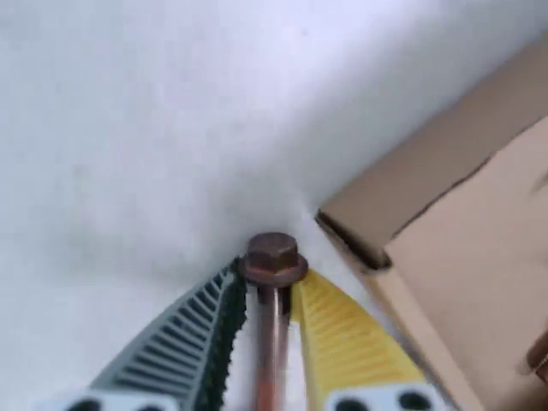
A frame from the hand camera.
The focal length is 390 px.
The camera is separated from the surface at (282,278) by 11.2 centimetres.
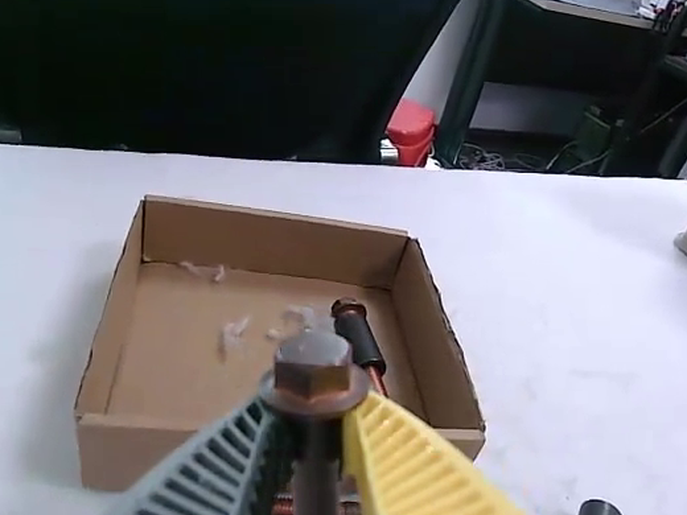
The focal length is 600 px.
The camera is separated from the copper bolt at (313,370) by 11.0 centimetres.
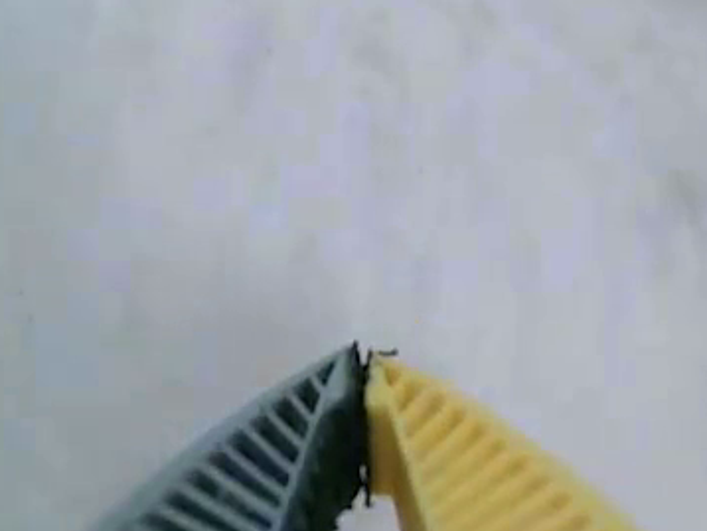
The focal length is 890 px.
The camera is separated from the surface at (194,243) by 17.5 centimetres.
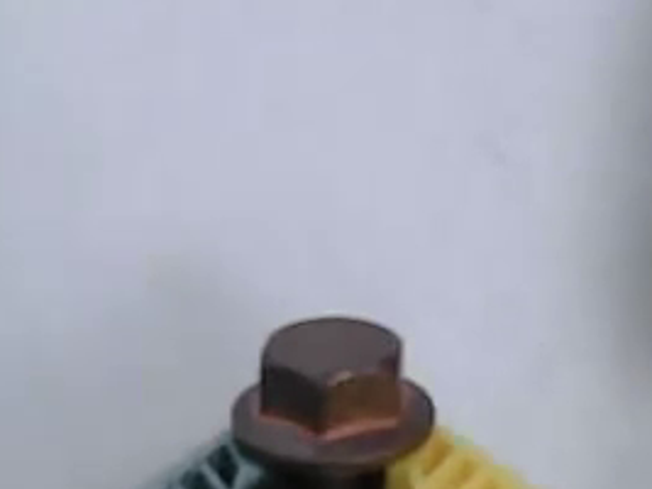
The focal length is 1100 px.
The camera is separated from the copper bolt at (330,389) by 11.0 centimetres.
